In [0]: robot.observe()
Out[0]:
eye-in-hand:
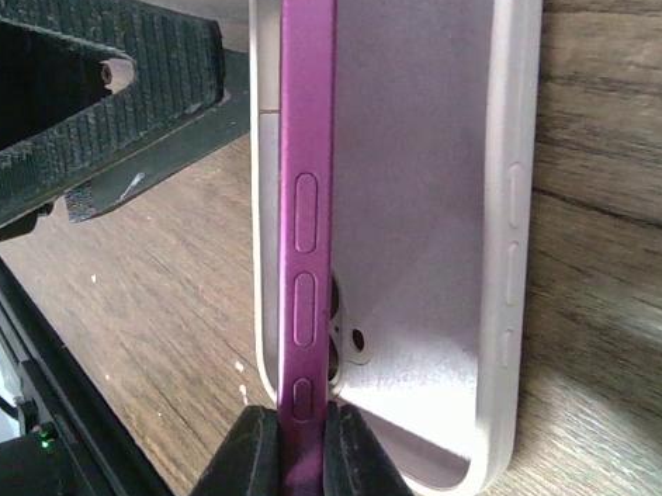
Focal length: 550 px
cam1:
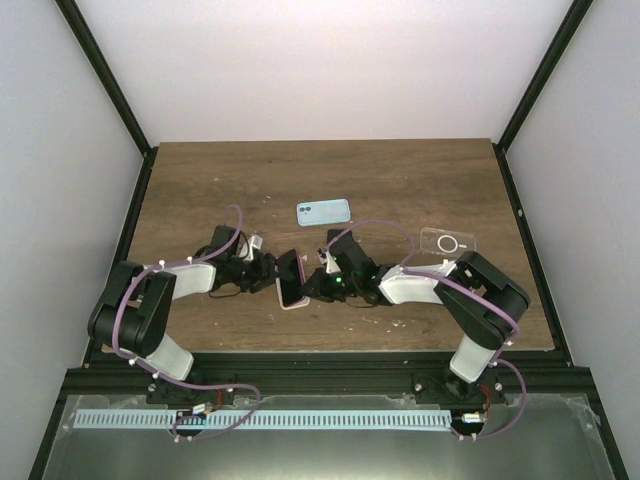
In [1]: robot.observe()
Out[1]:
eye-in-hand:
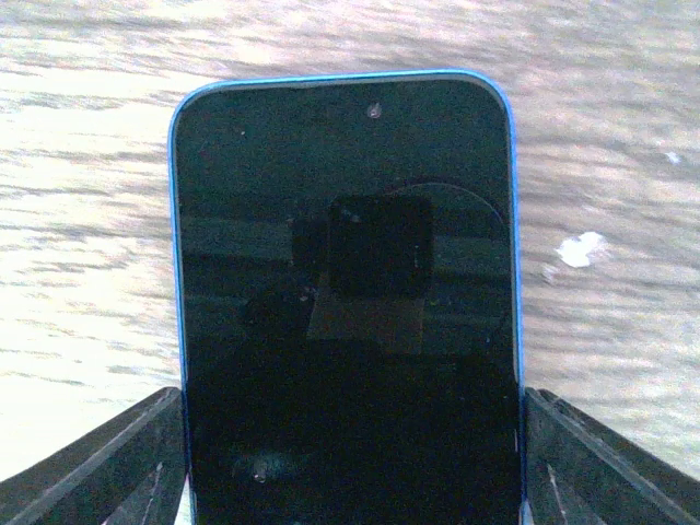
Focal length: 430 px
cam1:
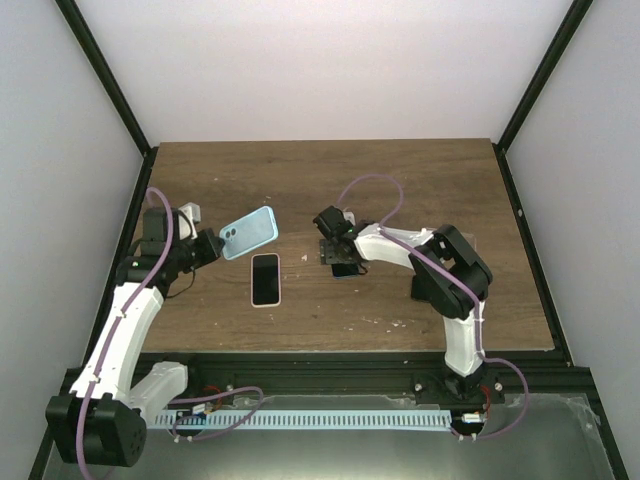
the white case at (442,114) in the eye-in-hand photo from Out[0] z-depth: 0.118 meters
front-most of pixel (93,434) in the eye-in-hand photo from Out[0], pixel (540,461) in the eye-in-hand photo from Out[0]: pixel (540,461) in the eye-in-hand photo from Out[0]
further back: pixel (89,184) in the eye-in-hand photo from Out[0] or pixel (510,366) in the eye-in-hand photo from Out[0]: pixel (89,184) in the eye-in-hand photo from Out[0]
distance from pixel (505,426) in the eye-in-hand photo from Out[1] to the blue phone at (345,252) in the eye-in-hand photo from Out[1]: 0.049 meters
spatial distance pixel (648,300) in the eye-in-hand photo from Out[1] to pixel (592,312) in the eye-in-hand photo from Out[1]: 0.013 meters
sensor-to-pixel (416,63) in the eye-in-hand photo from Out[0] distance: 0.121 meters
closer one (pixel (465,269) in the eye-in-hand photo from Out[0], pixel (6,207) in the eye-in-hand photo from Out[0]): pixel (6,207) in the eye-in-hand photo from Out[0]
